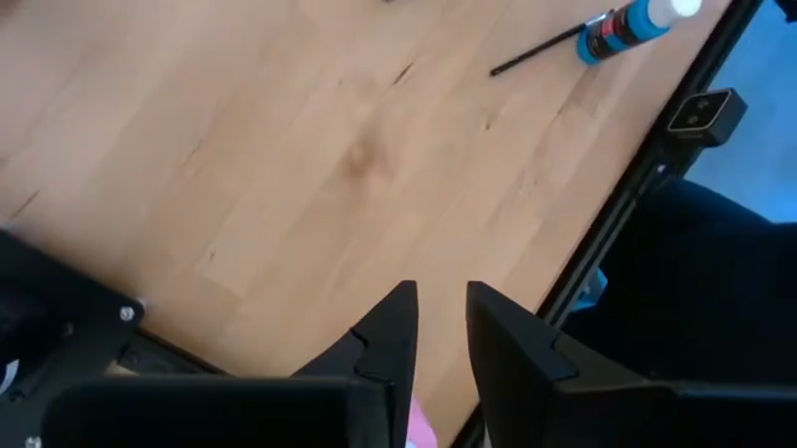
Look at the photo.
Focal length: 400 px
how far sideways is the bottle seen at (x=645, y=18) from the tool tip
A. right by 6.8 inches B. left by 6.8 inches
Answer:
A. right by 6.8 inches
Using the camera on the wrist, should the hand be nudged up or down to point right at the bottle seen at (x=645, y=18)?
A. up B. down
Answer:
A. up
What's the approach-axis offset to the bottle seen at (x=645, y=18) from the fingertips?
A. 13.8 inches B. 6.6 inches C. 19.9 inches D. 9.6 inches
Answer:
D. 9.6 inches
